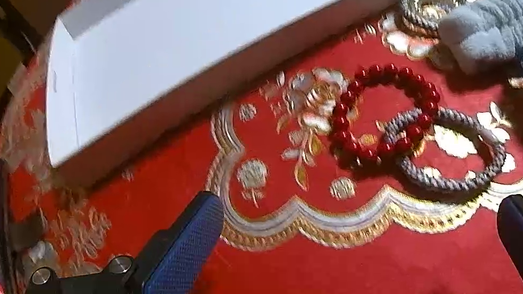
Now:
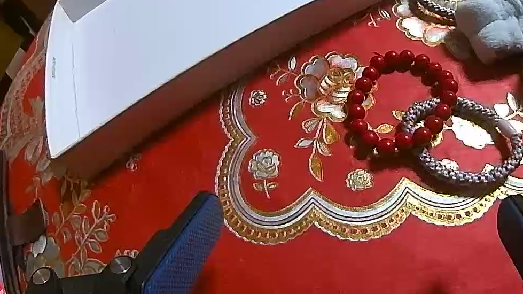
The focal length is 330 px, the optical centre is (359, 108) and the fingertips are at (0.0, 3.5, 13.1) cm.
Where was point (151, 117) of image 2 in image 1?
[146, 129]
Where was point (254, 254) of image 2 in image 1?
[243, 260]
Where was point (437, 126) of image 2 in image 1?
[419, 135]
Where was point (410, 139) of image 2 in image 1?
[392, 149]
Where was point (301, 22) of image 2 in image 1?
[289, 39]
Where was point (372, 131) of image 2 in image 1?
[355, 141]
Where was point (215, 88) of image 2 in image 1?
[206, 102]
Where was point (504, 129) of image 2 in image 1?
[487, 137]
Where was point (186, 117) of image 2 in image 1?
[179, 129]
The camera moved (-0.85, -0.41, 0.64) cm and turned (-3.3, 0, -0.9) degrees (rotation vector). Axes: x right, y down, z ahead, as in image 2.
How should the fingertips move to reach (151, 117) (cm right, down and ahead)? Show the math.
Same point in image 1: (146, 129)
Lens distortion: too large to triangulate
Depth ≈ 15.9 cm
Right of the camera ≈ -11.7 cm
Down from the camera ≈ 0.5 cm
From the fingertips = (right, down, depth) − fingertips = (-11.7, 0.5, 15.9) − (0.0, 3.5, 13.1) = (-11.7, -3.0, 2.8) cm
Would the fingertips close on that exact spot? no
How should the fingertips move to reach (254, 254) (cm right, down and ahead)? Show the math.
Same point in image 1: (243, 260)
Lens distortion: too large to triangulate
Depth ≈ 13.7 cm
Right of the camera ≈ -4.9 cm
Down from the camera ≈ 6.8 cm
From the fingertips = (right, down, depth) − fingertips = (-4.9, 6.8, 13.7) − (0.0, 3.5, 13.1) = (-4.9, 3.3, 0.6) cm
Would the fingertips close on that exact spot? no
